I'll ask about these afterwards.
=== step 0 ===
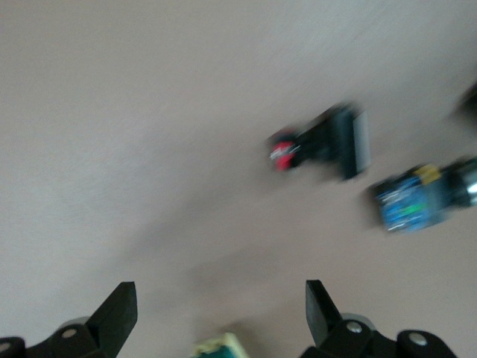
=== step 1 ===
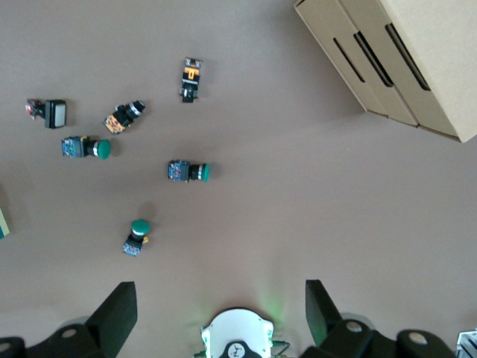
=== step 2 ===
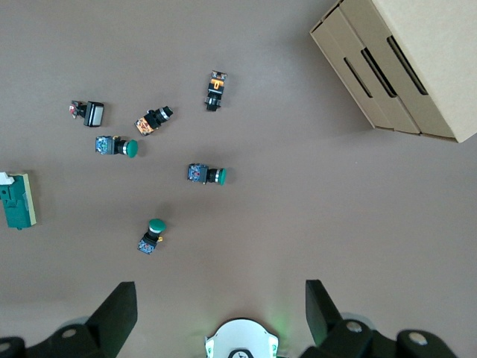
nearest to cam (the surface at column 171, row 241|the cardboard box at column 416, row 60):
the cardboard box at column 416, row 60
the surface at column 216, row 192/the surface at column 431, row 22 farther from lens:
the surface at column 216, row 192
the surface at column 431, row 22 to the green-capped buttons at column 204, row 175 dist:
44.2 cm
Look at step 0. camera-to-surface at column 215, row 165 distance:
23.8 cm
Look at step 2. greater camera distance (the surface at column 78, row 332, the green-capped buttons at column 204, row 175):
the green-capped buttons at column 204, row 175
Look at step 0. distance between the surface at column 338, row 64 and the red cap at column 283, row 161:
8.0 cm
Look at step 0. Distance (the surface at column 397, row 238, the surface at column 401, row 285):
4.8 cm
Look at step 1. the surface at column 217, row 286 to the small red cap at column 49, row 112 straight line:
51.6 cm
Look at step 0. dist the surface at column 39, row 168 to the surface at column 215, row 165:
16.0 cm
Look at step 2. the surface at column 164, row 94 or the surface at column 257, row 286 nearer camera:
the surface at column 164, row 94
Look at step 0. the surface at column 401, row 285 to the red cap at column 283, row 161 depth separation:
3.7 cm
